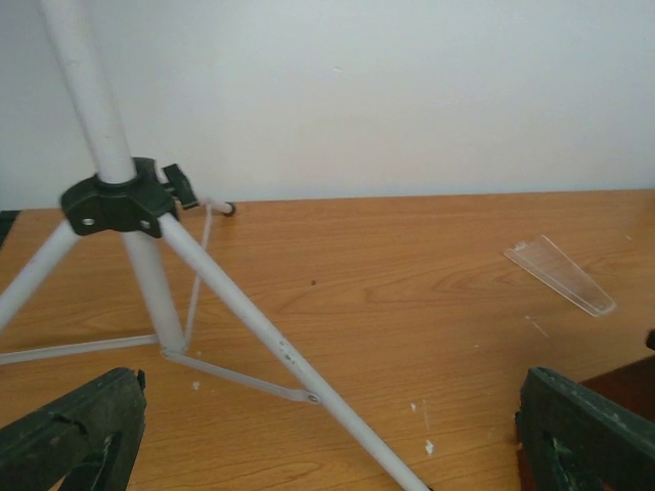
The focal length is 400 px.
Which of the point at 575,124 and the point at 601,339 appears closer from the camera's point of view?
the point at 601,339

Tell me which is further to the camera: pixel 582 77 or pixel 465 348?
pixel 582 77

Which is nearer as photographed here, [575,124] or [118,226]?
[118,226]

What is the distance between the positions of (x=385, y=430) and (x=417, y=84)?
0.425 meters

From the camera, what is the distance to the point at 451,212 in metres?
0.633

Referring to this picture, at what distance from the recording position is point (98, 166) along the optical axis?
0.679ft

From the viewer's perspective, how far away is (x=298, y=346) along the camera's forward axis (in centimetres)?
41.8

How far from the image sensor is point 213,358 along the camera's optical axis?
15.58 inches

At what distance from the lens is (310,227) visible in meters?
0.562

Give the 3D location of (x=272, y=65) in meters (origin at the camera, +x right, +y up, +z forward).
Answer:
(-0.061, 0.216, 0.476)

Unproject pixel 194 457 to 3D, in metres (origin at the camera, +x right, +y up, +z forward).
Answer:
(-0.106, -0.173, 0.326)

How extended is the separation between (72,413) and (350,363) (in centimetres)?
36.0

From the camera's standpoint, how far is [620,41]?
555mm

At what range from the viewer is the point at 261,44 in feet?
1.502

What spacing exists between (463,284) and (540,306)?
10.0 centimetres

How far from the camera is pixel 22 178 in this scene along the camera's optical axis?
508 millimetres

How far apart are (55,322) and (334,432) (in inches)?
11.76
